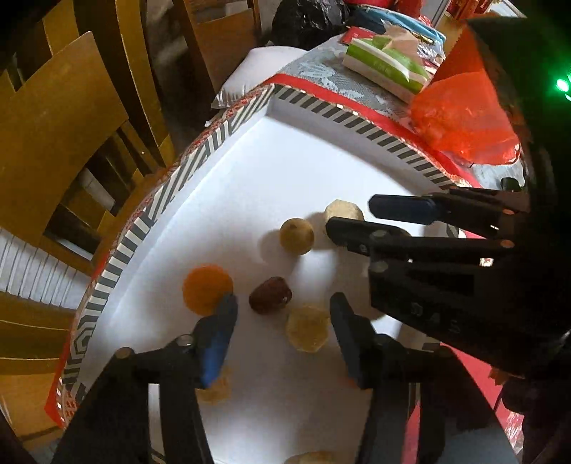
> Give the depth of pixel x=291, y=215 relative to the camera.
6.7 in
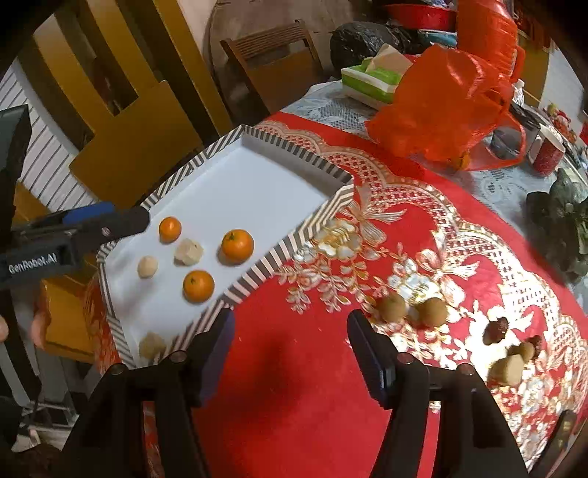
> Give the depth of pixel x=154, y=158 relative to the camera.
22.0 in
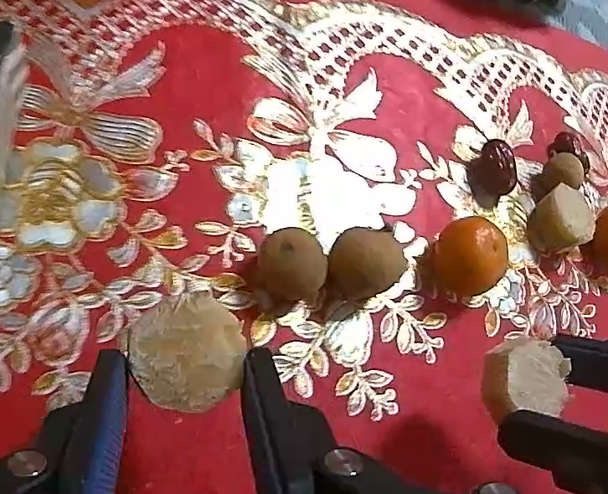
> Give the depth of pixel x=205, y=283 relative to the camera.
7.2 in
